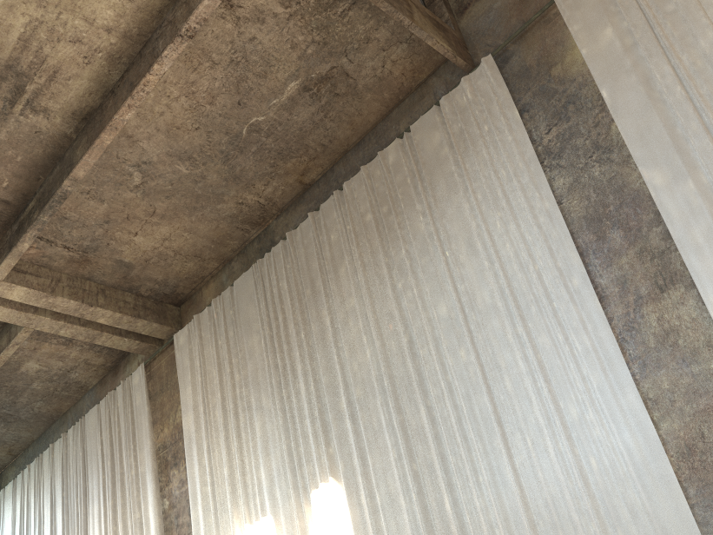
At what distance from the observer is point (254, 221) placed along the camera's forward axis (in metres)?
13.2

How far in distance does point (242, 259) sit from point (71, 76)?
4535 mm

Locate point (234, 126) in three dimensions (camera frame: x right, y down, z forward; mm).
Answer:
(-1802, -2056, 11411)

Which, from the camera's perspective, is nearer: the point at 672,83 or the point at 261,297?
the point at 672,83

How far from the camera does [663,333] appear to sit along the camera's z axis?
7.75 meters

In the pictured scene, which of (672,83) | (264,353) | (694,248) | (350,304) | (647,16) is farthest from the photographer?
(264,353)

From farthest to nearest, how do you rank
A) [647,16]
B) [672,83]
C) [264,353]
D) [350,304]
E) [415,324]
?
[264,353] > [350,304] > [415,324] > [647,16] > [672,83]

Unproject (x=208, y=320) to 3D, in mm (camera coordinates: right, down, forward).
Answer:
(-2647, 939, 13564)

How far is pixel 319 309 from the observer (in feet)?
37.6

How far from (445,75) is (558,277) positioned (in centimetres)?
397

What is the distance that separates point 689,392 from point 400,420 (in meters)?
3.51

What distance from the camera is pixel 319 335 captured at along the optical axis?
11261 mm

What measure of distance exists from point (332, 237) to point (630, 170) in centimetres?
464

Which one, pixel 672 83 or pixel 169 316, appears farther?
pixel 169 316

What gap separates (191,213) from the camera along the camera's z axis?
41.7 ft

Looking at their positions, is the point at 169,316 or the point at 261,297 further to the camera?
the point at 169,316

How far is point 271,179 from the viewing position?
40.9 ft

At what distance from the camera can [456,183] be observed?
10197 millimetres

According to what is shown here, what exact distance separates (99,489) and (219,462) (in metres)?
4.11

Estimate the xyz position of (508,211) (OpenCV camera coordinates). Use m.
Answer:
(1.82, -0.66, 9.39)

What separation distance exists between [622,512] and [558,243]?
9.97 ft

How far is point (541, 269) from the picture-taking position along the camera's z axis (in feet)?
29.1

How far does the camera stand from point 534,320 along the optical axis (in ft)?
28.5
